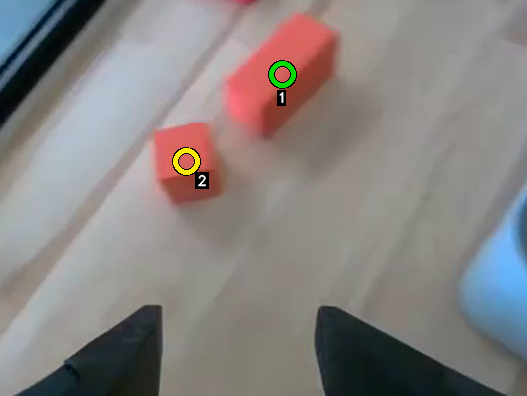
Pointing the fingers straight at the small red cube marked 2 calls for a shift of 20 millimeters left and 16 millimeters up.
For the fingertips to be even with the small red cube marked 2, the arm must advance 142 millimeters.
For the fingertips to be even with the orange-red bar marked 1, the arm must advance 167 millimeters.
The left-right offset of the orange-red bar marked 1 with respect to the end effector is 30 millimeters right.
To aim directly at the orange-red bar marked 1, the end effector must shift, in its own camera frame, up.
